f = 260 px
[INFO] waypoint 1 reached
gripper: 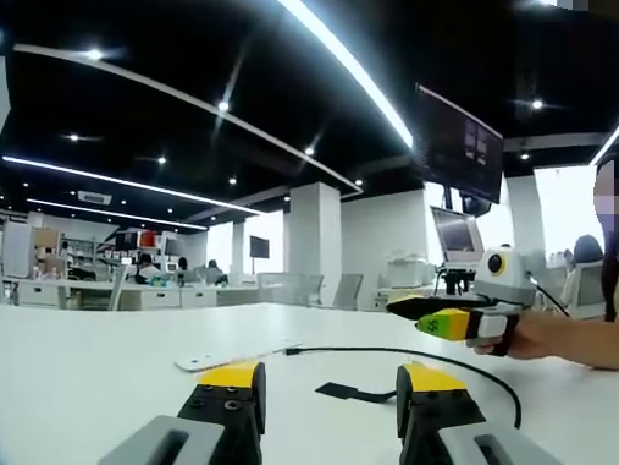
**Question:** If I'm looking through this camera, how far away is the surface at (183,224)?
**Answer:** About 6.10 metres.

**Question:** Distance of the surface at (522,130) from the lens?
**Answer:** About 2.56 metres.

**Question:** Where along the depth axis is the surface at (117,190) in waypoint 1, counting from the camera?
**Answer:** About 4.58 metres.

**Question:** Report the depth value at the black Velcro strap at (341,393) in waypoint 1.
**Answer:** About 0.27 metres.

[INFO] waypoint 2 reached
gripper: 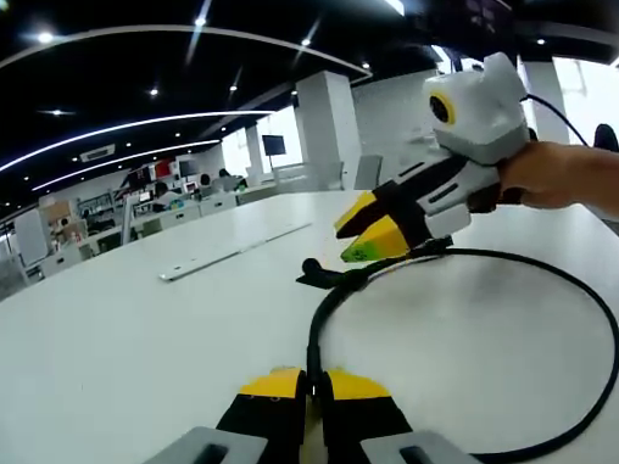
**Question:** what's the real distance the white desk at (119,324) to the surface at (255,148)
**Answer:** About 5.95 metres.

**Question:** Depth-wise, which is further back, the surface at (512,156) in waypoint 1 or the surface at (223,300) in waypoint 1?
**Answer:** The surface at (512,156) in waypoint 1.

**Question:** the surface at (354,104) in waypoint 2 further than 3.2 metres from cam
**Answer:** Yes.

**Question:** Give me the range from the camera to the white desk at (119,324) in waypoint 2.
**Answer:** About 0.21 metres.

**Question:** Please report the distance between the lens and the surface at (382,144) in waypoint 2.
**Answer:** About 4.55 metres.

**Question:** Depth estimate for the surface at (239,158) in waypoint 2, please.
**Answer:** About 5.84 metres.

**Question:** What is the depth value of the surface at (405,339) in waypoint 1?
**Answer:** About 0.50 metres.

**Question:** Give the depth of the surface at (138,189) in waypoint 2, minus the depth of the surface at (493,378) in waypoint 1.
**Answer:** 3.65 metres.

